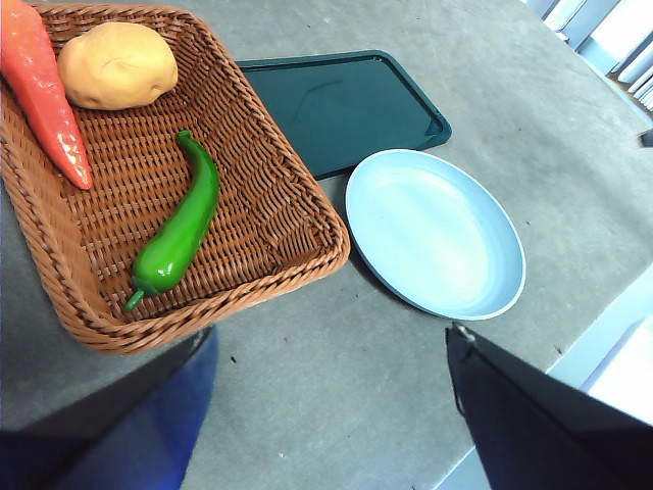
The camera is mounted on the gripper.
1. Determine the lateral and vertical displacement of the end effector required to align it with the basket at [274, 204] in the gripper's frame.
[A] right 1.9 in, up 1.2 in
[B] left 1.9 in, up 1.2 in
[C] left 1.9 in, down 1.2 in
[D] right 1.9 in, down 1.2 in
[C] left 1.9 in, down 1.2 in
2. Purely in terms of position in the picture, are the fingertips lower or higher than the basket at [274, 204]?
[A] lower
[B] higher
[A] lower
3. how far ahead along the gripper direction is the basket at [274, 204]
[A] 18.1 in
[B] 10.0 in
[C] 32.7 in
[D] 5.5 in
[B] 10.0 in
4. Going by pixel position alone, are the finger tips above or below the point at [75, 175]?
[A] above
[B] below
[B] below
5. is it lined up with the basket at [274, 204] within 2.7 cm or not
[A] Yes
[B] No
[B] No
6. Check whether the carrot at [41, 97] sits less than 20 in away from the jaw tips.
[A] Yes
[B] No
[A] Yes
